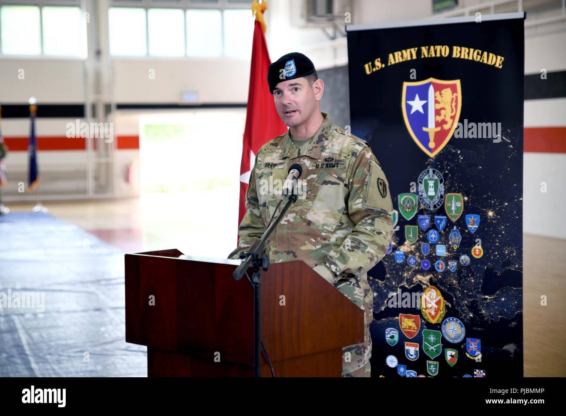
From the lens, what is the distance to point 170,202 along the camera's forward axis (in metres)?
15.6

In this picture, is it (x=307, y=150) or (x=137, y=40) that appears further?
(x=137, y=40)

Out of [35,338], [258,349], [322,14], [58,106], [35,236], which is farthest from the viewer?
[58,106]

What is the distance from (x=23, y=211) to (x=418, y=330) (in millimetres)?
12607

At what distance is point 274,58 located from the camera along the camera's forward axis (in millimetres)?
16734

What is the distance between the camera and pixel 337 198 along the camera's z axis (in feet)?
7.39

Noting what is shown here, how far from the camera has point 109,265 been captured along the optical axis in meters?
7.91

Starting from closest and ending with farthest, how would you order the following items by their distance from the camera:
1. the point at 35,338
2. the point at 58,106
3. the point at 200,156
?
the point at 35,338, the point at 58,106, the point at 200,156

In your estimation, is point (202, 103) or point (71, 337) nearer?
point (71, 337)

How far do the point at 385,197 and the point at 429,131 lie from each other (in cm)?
128

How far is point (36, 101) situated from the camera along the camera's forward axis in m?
15.8

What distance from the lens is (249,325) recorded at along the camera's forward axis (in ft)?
5.16

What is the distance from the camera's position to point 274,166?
2.40 m

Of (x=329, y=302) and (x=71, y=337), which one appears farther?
(x=71, y=337)

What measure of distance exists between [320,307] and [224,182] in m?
17.4

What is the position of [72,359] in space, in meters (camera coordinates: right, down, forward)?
(-1.44, 1.04, 4.48)

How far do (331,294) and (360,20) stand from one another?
12.0 m

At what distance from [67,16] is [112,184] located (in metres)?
4.21

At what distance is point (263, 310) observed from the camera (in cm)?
165

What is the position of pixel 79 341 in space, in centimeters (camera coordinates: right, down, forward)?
(-153, 100, 491)

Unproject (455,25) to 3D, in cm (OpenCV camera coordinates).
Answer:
(85, -90, 325)

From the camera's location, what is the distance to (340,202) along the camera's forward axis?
2258mm
